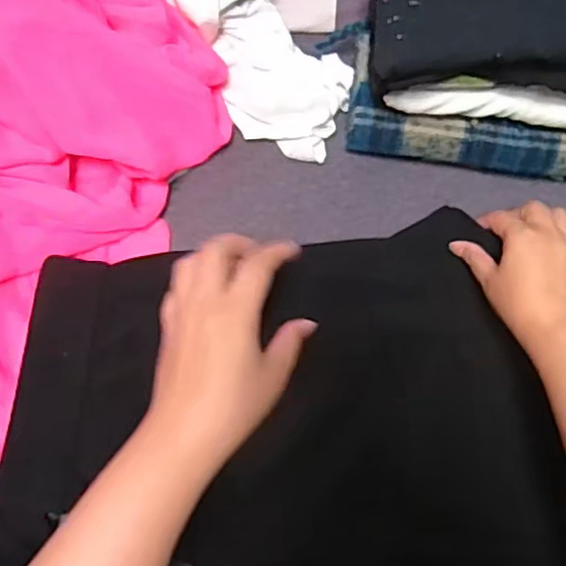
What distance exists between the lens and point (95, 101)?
0.517 metres

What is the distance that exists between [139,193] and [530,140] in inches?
14.52

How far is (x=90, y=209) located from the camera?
543 mm

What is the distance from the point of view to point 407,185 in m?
0.619

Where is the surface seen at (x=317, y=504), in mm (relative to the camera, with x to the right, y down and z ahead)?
(30, 186, 504)

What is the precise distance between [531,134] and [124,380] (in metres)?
0.425

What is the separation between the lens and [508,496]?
0.502 m

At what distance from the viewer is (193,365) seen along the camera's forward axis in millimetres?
386

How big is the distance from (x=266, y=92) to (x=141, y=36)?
12.3 cm

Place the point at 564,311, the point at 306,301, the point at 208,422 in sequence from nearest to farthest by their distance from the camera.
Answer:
the point at 208,422 → the point at 564,311 → the point at 306,301

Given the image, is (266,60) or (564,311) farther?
(266,60)

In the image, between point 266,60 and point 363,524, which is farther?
point 266,60

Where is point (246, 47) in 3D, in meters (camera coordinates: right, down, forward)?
(-0.031, -0.218, 0.595)

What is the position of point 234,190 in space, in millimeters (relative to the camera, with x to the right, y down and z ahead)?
(-45, -89, 615)

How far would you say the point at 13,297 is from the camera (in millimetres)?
556

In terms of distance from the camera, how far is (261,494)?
49.7 centimetres

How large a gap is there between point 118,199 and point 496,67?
0.336m

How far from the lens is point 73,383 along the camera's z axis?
1.637 feet

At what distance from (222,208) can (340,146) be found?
0.131 meters

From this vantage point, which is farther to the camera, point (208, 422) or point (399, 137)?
point (399, 137)

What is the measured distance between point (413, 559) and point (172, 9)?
0.518 meters

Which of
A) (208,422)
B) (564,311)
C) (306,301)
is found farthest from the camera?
(306,301)

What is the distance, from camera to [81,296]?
20.14 inches
